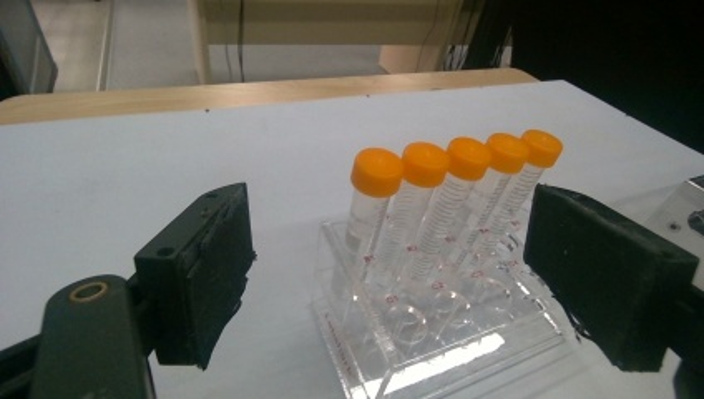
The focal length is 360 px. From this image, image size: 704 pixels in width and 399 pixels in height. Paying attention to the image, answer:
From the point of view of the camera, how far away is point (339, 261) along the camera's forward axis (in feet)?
0.559

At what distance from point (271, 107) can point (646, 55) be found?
1149 mm

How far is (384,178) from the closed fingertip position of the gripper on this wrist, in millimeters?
34

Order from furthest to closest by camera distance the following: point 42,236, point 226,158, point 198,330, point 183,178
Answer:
point 226,158, point 183,178, point 42,236, point 198,330

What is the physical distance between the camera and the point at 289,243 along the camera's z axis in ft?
0.876

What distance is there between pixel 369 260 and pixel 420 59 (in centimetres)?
186.9

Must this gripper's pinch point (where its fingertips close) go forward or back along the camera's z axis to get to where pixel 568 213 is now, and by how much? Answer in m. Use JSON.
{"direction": "back", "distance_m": 0.025}

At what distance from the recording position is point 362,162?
147 millimetres

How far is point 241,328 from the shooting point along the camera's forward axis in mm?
212

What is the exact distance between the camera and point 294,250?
0.263 metres

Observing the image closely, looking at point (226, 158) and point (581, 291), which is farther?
point (226, 158)

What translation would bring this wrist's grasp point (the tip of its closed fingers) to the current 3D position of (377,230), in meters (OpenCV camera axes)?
(0.002, 0.012, 0.057)

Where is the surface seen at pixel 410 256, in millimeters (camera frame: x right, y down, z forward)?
(30, 29, 182)

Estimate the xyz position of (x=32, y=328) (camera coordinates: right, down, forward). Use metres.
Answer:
(-0.174, 0.070, 0.195)

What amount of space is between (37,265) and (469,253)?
0.854 ft

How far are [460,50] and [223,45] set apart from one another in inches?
45.34

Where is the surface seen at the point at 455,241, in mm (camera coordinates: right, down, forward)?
(56, 23, 194)

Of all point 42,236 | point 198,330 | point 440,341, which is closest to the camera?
point 198,330

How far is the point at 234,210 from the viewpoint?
0.083m

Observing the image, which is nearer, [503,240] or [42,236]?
[503,240]

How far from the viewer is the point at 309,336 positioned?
0.214m

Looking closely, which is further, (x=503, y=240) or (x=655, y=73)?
(x=655, y=73)

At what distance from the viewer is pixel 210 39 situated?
1438 millimetres

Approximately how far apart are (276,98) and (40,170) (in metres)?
0.263

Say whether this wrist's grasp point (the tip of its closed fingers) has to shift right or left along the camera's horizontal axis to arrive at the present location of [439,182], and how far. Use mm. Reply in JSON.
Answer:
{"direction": "right", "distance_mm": 29}

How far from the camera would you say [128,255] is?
0.238m

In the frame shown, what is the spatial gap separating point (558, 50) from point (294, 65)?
1.486 m
